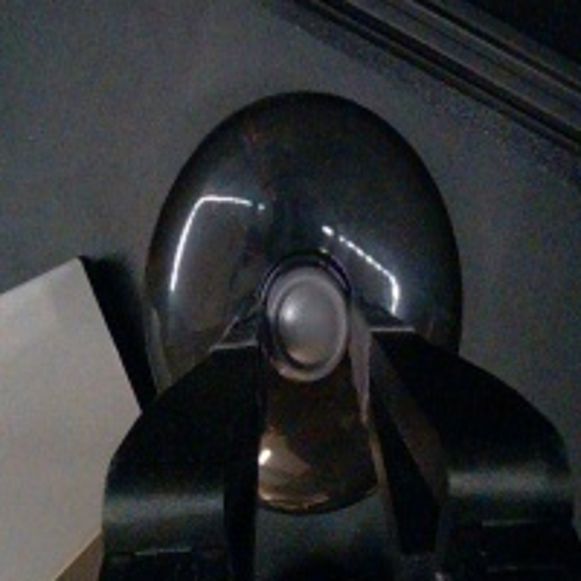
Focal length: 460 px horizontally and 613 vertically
<question>For this image, determine the depth of point (477, 321). Give it in meters. Just the number.</question>
<answer>0.211</answer>
<question>Measure point (492, 329) to the table at (88, 108), straight line. Give it in meters. Just the number.</question>
<answer>0.200</answer>
<question>distance camera the table at (88, 108)
Give it in meters. Just the number.</question>
<answer>0.204</answer>
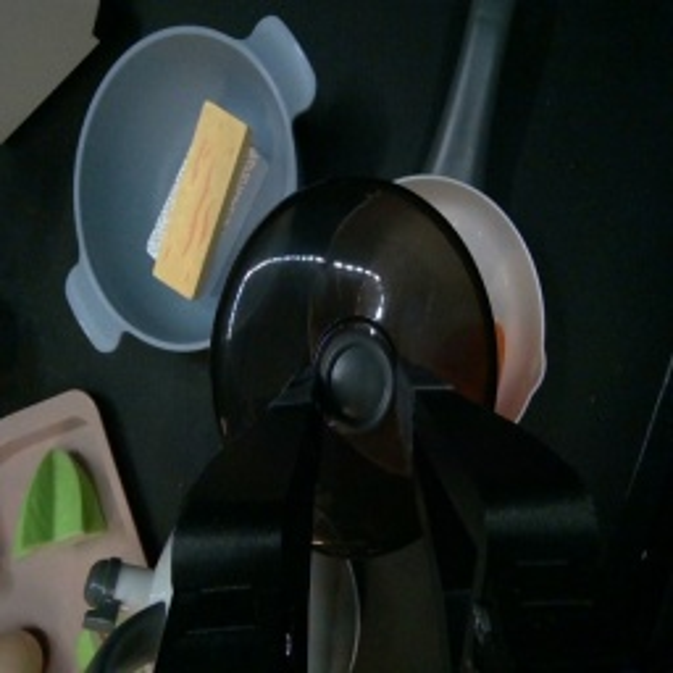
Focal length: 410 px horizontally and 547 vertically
<question>For this image, determine the depth of point (24, 458). Give it in meters. Just the number.</question>
<answer>0.295</answer>
<question>Measure point (24, 458) to the pan at (513, 277), straight line. Give it in meters. Just the number.</question>
<answer>0.341</answer>
<question>distance camera the pan at (513, 277)
Give it in meters. Just the number.</question>
<answer>0.222</answer>
